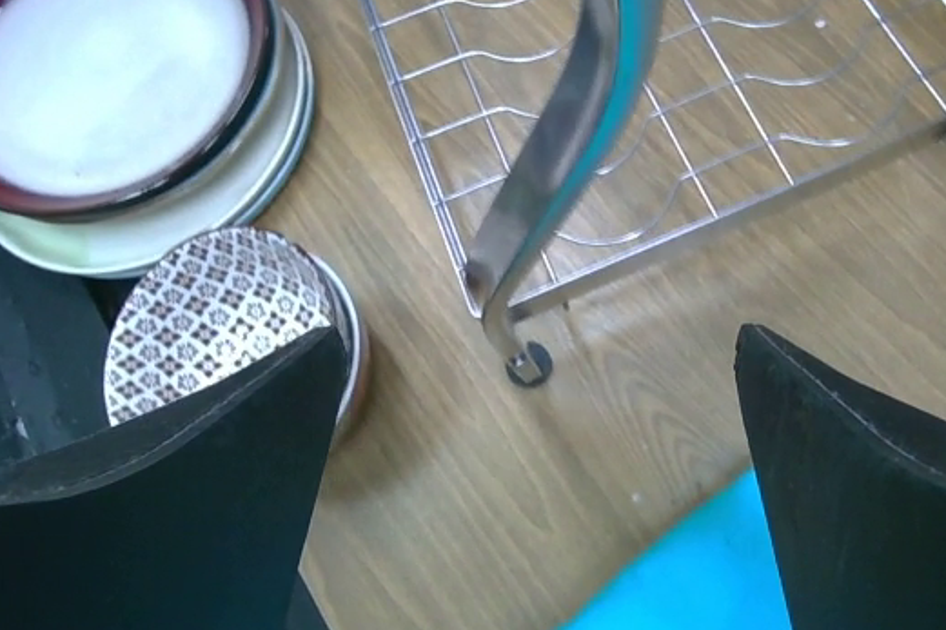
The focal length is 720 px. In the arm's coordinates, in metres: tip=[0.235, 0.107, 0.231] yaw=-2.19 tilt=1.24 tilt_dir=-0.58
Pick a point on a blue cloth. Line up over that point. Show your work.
Blue cloth: pixel (696, 609)
Spot straight below the gripper: (601, 445)
Gap right in the picture ≈ 0.039 m
Gap up in the picture ≈ -0.069 m
Picture right, in the arm's axes = (cos(yaw), sin(yaw)) = (cos(-2.19), sin(-2.19)) = (-0.580, -0.814)
Picture up, in the arm's axes = (-sin(yaw), cos(yaw)) = (0.814, -0.580)
Move = gap right · picture right + gap up · picture up = 0.039 · (-0.580, -0.814) + (-0.069) · (0.814, -0.580) = (-0.079, 0.008) m
New position = tip + move = (0.235, 0.107) + (-0.079, 0.008) = (0.156, 0.115) m
Distance to move = √((-0.079)² + 0.008²) = 0.079 m
Already lined up (within 0.02 m)? 0.079 ≥ 0.02, so no
